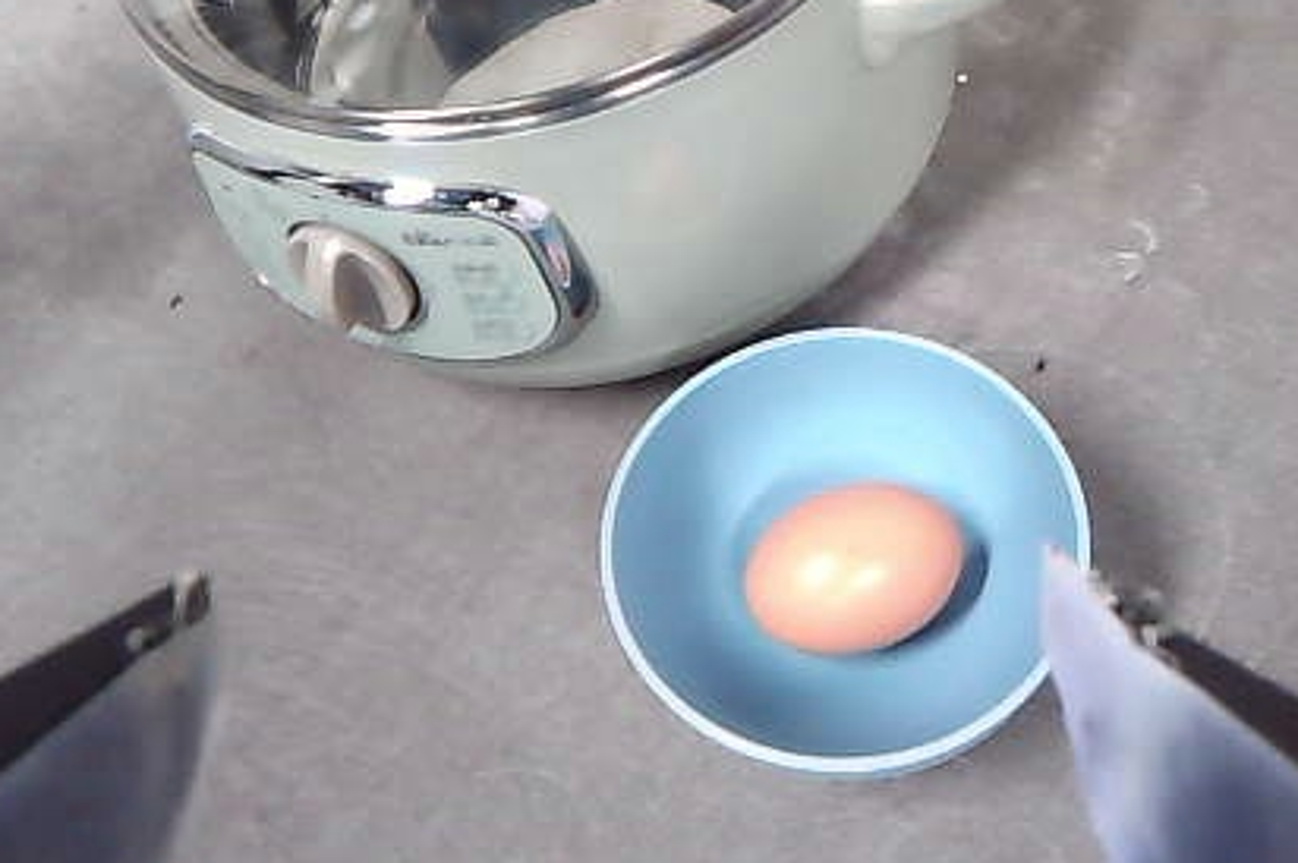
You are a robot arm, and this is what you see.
Estimate the camera's range to the blue bowl. In centimeters, please. Answer in a sentence.
The blue bowl appears at a camera distance of 36.3 centimetres.
What's the egg's width? In centimeters, please. Answer in a sentence.
The width of the egg is 5.7 centimetres.
From the steamer located at (685, 190), how far is the blue bowl located at (685, 662)? In centimeters, please. Tell me briefly.
Straight-line distance, the steamer to the blue bowl: 12.1 centimetres.
